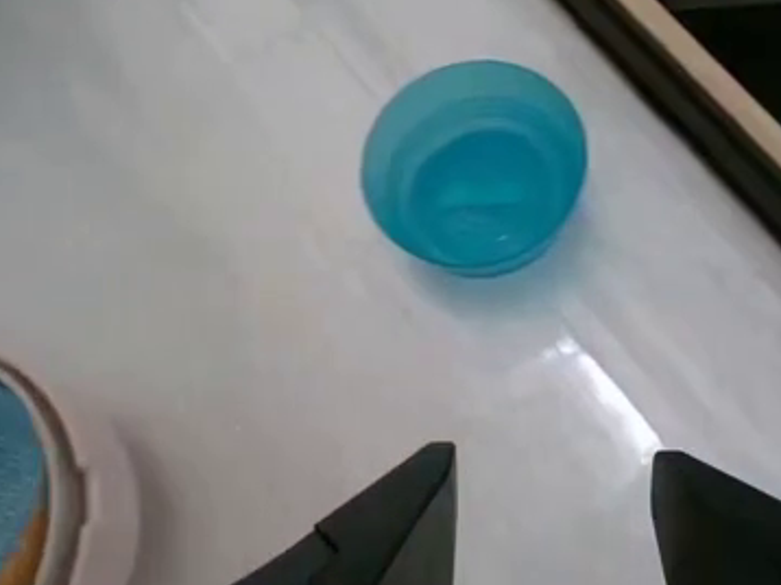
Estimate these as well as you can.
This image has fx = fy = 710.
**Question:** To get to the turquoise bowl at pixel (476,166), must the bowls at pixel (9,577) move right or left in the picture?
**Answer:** right

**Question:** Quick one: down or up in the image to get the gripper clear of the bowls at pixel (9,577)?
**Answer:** up

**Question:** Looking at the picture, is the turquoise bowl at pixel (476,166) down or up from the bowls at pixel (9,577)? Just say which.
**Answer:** up

